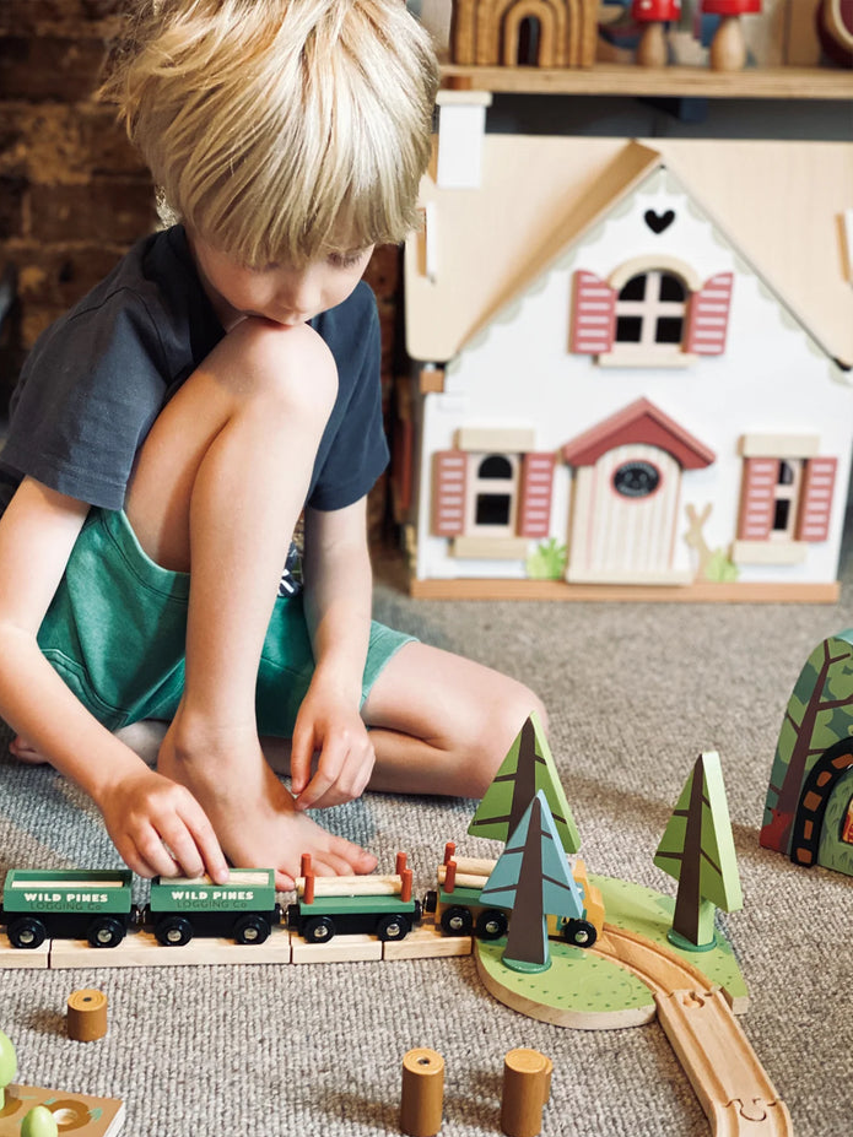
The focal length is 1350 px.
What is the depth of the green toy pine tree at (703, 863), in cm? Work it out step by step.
Edge pixels: (714, 752), (688, 950)
Real size ≈ 12.2 cm
Size in the image = sqrt((714 - 688)^2 + (950 - 752)^2) = 200 px
Depth = focal length * real size / size in the image = 1350 * 12.2 / 200 = 82.3 cm
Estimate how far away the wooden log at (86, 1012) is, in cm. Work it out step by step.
Edge pixels: (86, 989), (86, 1043)
Real size ≈ 3.0 cm
Size in the image = 1043 - 989 = 54 px
Depth = focal length * real size / size in the image = 1350 * 3.0 / 54 = 75.0 cm
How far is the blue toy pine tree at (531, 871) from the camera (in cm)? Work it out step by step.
Edge pixels: (541, 791), (531, 973)
Real size ≈ 10.7 cm
Size in the image = sqrt((541 - 531)^2 + (973 - 791)^2) = 182 px
Depth = focal length * real size / size in the image = 1350 * 10.7 / 182 = 79.4 cm
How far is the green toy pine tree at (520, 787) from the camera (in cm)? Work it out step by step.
Edge pixels: (532, 716), (575, 853)
Real size ≈ 8.9 cm
Size in the image = sqrt((575 - 532)^2 + (853 - 716)^2) = 144 px
Depth = focal length * real size / size in the image = 1350 * 8.9 / 144 = 83.4 cm
